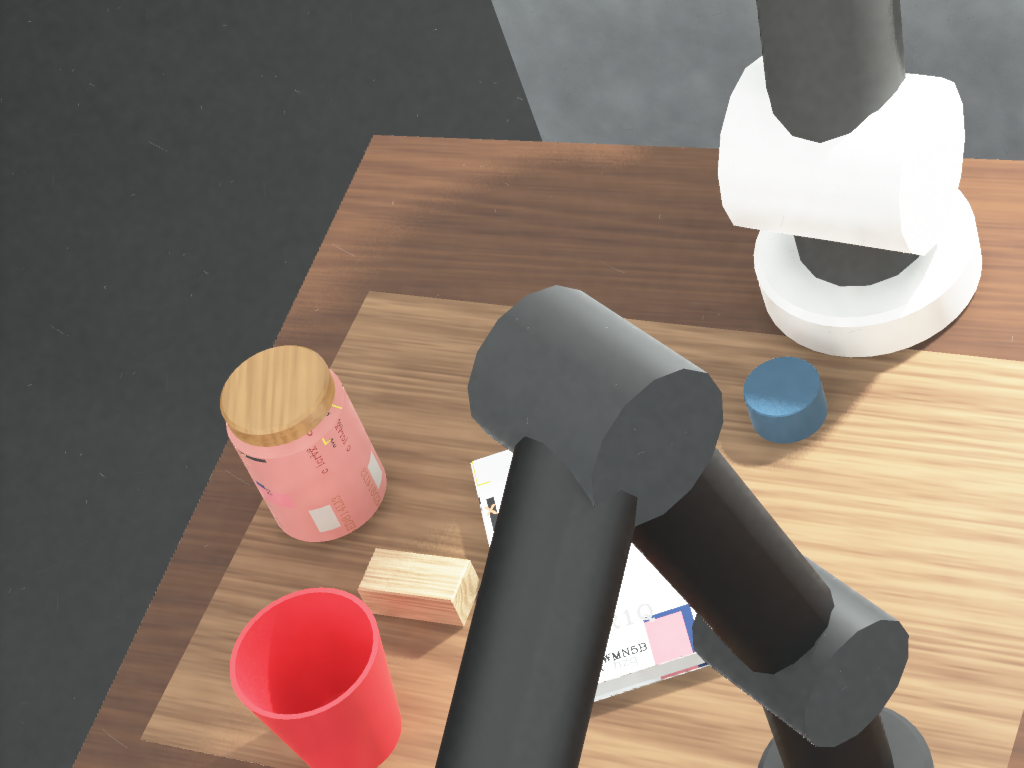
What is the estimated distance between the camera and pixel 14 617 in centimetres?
257.5

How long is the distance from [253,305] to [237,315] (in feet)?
0.069

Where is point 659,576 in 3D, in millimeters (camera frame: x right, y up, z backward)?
(82, -107, -1373)

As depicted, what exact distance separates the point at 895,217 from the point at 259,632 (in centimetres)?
41.5

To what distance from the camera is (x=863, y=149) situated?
1358mm

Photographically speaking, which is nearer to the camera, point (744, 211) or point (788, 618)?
point (788, 618)

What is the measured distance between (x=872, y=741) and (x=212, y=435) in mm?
1563

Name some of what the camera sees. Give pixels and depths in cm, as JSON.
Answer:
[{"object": "block", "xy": [419, 586], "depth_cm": 140.1}, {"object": "jar", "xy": [303, 443], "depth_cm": 140.8}]

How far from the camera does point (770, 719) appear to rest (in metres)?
1.181

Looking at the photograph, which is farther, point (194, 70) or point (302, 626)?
point (194, 70)

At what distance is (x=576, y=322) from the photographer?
3.137ft

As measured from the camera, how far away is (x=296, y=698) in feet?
4.522

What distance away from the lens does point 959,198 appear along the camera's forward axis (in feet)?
4.815

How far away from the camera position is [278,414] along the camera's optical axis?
1.403 metres

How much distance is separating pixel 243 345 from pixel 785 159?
4.712 ft

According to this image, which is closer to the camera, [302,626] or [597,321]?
[597,321]

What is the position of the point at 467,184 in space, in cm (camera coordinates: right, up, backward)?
(-2.9, 13.2, -164.3)

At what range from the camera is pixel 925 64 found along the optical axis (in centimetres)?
179.7
